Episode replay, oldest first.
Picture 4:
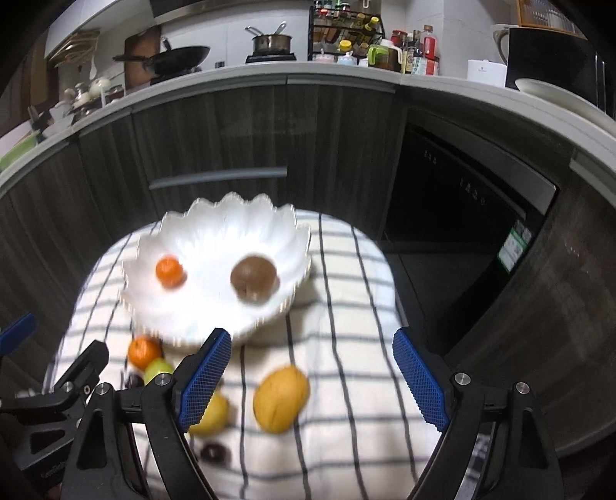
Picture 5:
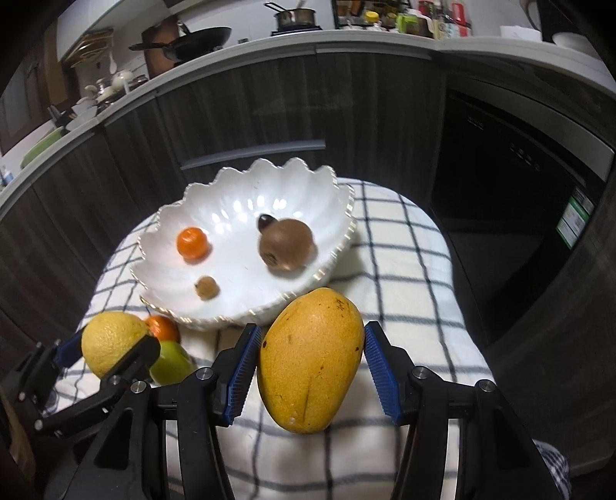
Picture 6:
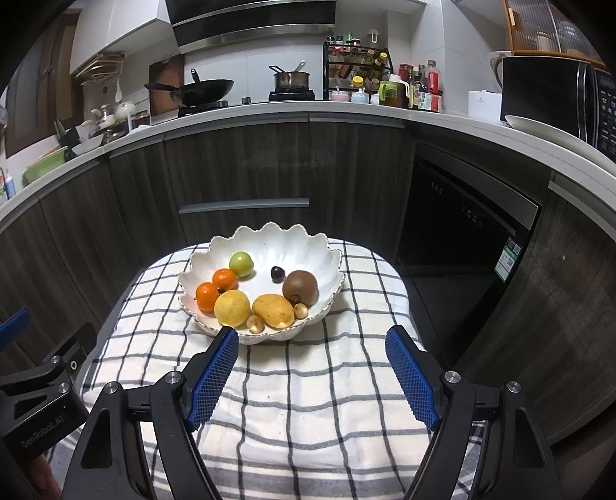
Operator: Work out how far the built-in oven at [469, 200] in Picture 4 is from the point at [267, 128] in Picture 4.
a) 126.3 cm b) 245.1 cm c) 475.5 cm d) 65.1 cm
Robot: d
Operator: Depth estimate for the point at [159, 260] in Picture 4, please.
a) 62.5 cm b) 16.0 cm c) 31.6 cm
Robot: c
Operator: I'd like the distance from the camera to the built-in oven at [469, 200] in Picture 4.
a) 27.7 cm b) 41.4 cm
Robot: b
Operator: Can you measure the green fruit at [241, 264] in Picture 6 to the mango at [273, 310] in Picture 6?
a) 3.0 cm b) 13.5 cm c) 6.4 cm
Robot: b
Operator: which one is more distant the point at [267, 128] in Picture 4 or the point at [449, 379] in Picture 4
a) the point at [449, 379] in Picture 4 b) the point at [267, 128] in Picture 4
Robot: b
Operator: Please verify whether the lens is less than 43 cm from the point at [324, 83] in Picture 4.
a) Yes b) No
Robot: b
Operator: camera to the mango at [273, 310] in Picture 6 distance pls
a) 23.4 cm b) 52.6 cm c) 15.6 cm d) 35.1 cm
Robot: d
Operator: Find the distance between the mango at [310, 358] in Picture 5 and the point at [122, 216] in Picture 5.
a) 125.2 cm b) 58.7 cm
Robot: a
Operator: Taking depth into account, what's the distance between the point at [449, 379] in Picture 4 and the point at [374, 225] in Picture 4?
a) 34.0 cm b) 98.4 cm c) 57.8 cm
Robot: b
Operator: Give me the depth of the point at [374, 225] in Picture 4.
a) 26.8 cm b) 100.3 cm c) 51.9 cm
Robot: b
